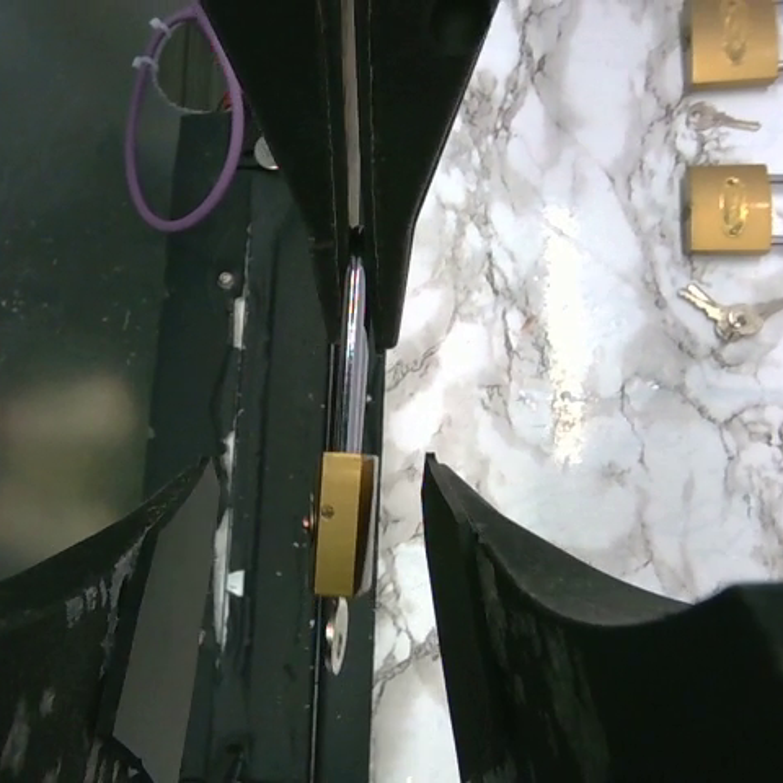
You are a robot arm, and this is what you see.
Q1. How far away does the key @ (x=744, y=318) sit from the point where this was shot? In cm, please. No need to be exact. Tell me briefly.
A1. Maybe 38 centimeters.

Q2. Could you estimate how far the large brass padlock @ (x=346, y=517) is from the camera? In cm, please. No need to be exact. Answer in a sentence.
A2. The camera is 12 centimeters from the large brass padlock @ (x=346, y=517).

